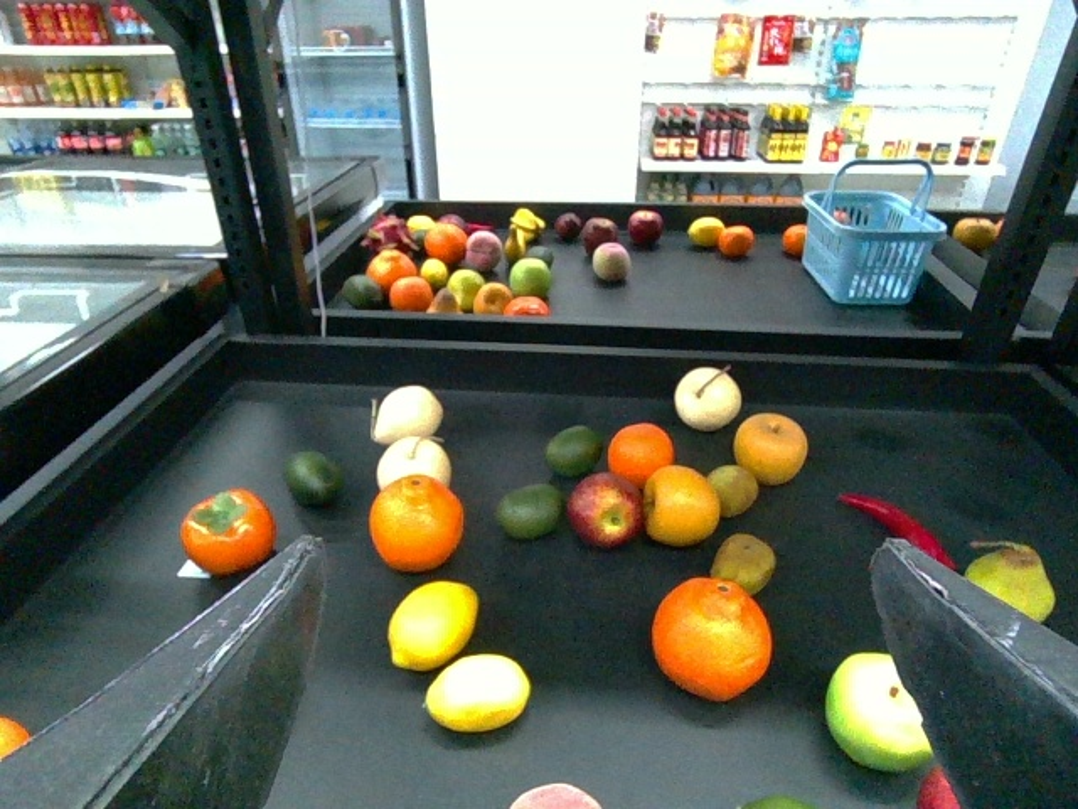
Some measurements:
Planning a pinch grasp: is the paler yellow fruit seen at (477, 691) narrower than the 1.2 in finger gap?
no
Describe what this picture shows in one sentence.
Two dark gripper fingers reach over a black display table scattered with fruit and a red chili pepper, with more produce, a blue basket and stocked store shelves behind.
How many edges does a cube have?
A cube has twelve edges.
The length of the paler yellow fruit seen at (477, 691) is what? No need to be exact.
3 in
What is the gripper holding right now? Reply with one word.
Nothing
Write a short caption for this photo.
Assorted fruit on a black display
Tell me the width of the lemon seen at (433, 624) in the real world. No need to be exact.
3 in
